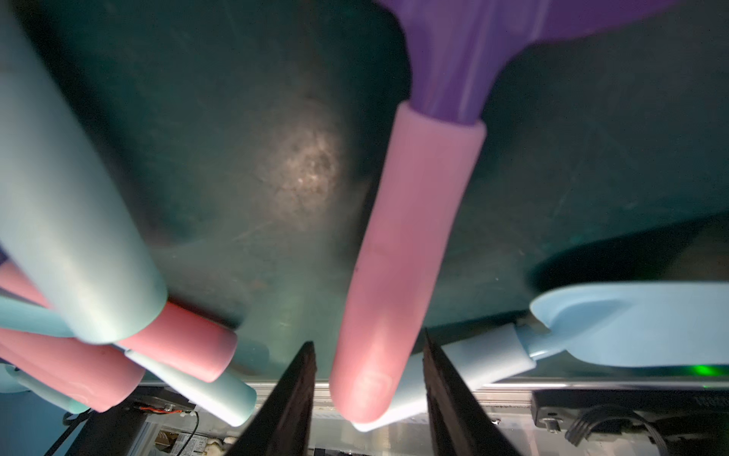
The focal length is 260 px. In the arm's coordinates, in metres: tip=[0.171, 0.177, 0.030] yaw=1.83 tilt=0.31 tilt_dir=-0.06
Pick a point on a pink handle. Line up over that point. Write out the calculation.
Pink handle: pixel (434, 149)
Going straight down, the gripper lands at: (366, 361)
Offset right in the picture: about 0.011 m
Offset up in the picture: about 0.077 m
Picture right, in the arm's axes = (cos(yaw), sin(yaw)) = (cos(1.83), sin(1.83)) = (-0.256, 0.967)
Picture up, in the arm's axes = (-sin(yaw), cos(yaw)) = (-0.967, -0.256)
Move = offset right * picture right + offset up * picture up = 0.011 * (-0.256, 0.967) + 0.077 * (-0.967, -0.256) = (-0.077, -0.009) m
New position = tip + move = (0.171, 0.177) + (-0.077, -0.009) = (0.094, 0.168) m
Distance to move = sqrt((-0.077)^2 + (-0.009)^2) = 0.078 m
Lined up to begin with (within 0.02 m)? 0.078 >= 0.02, so no
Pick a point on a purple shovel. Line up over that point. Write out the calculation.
Purple shovel: pixel (464, 37)
Going straight down, the gripper lands at: (366, 361)
Offset right in the picture: about 0.013 m
Offset up in the picture: about 0.094 m
Picture right, in the arm's axes = (cos(yaw), sin(yaw)) = (cos(1.83), sin(1.83)) = (-0.256, 0.967)
Picture up, in the arm's axes = (-sin(yaw), cos(yaw)) = (-0.967, -0.256)
Move = offset right * picture right + offset up * picture up = 0.013 * (-0.256, 0.967) + 0.094 * (-0.967, -0.256) = (-0.094, -0.011) m
New position = tip + move = (0.171, 0.177) + (-0.094, -0.011) = (0.077, 0.166) m
Distance to move = sqrt((-0.094)^2 + (-0.011)^2) = 0.095 m
Lined up to begin with (within 0.02 m)? 0.095 >= 0.02, so no
